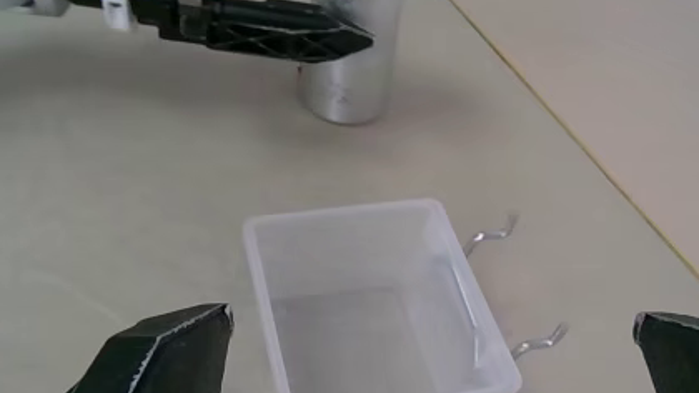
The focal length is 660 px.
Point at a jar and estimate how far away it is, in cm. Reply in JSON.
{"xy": [355, 9], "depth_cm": 30.5}
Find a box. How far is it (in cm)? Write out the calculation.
Pixel: (375, 325)
Opposite edges: (265, 347), (485, 300)
Apparent span = sqrt((485 - 265)^2 + (347 - 300)^2) = 225 px
Real span ≈ 8.0 cm
Distance from the camera = focal length * real span / apparent span = 660 * 8.0 / 225 = 23.5 cm
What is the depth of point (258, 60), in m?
0.36
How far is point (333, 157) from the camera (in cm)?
32.2
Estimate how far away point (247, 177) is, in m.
0.30
